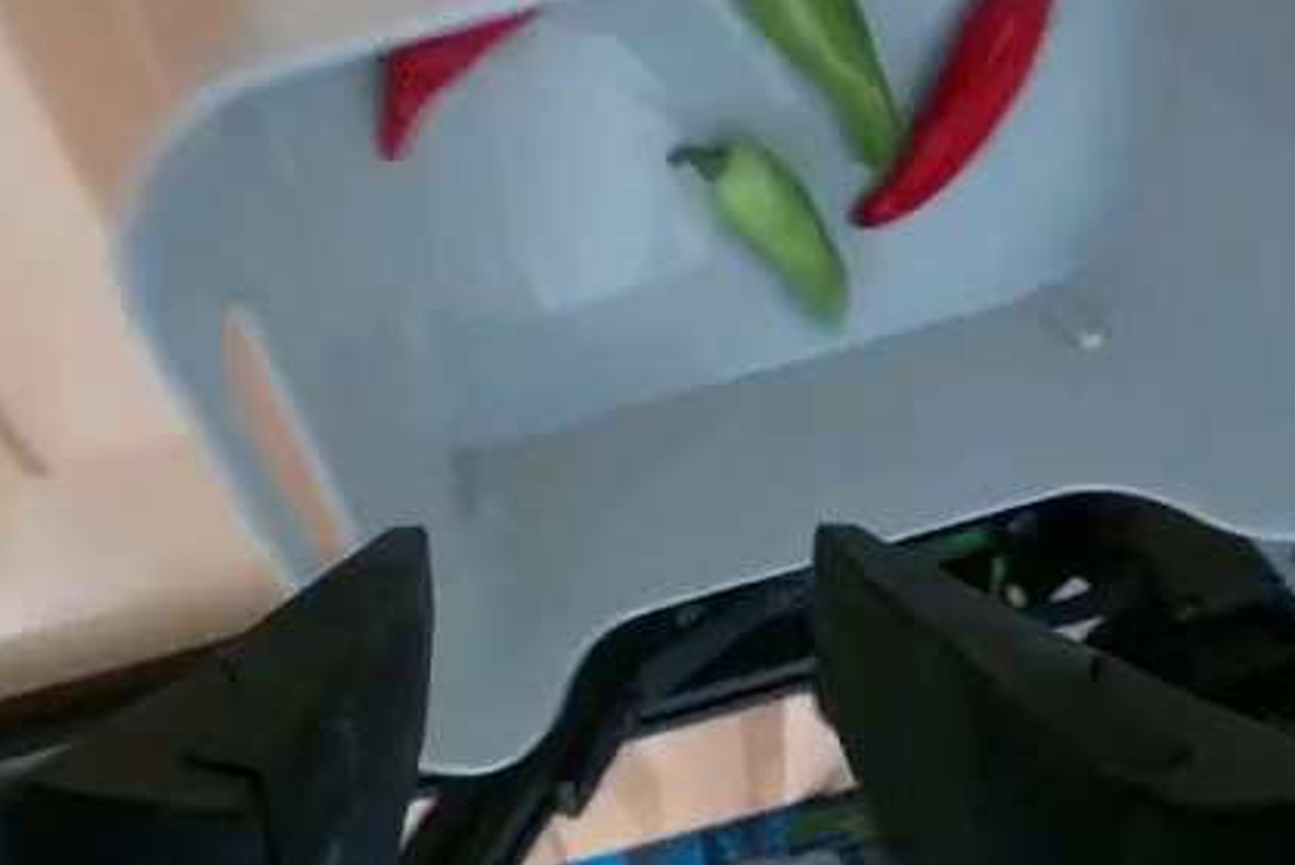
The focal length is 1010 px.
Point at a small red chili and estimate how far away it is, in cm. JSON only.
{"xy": [996, 54], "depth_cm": 18.5}
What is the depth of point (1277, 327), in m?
0.192
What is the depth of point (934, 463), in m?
0.215
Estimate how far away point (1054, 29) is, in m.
0.197
